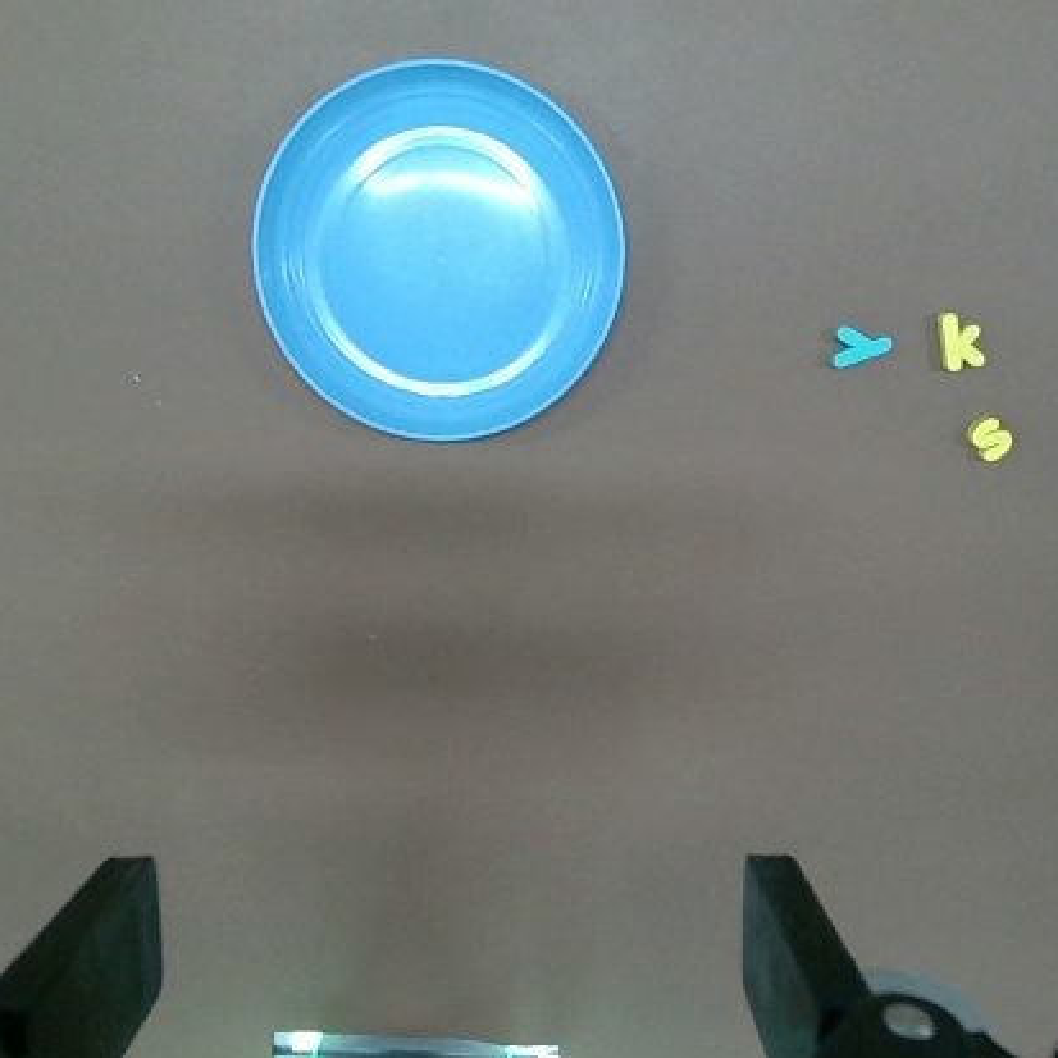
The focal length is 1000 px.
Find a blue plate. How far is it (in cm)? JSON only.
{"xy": [439, 221], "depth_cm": 54.1}
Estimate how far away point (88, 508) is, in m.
0.58
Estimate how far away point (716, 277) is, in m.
0.56
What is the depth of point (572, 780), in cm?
63.1
